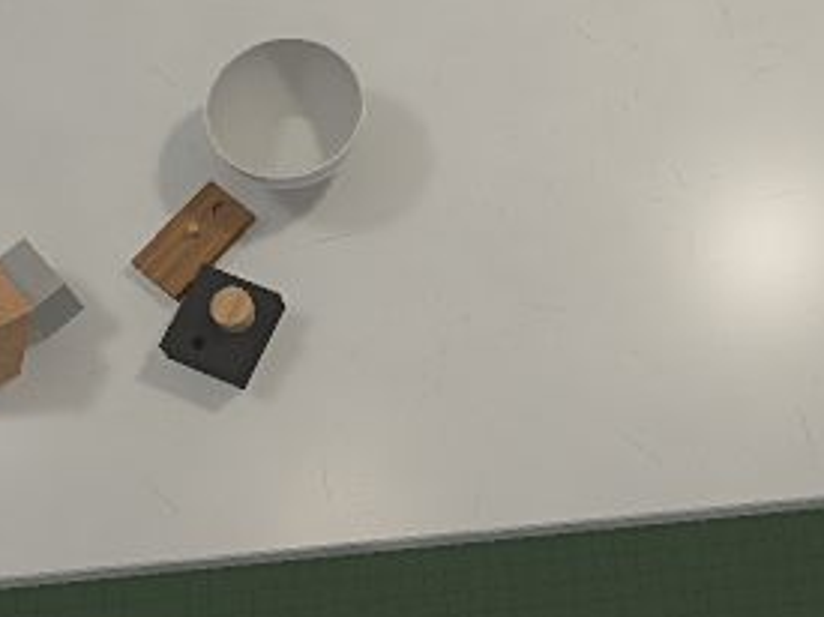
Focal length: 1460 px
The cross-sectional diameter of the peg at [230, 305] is 0.027 metres.
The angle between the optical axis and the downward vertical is 20°.
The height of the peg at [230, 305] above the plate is 0.015 metres.
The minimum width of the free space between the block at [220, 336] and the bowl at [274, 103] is 0.064 metres.
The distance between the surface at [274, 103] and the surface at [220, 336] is 0.186 metres.
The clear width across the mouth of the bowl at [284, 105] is 0.107 metres.
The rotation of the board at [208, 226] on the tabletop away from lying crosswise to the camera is 50°.
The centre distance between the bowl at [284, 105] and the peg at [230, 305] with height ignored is 0.143 metres.
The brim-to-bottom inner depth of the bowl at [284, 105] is 0.057 metres.
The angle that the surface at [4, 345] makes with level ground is 90°.
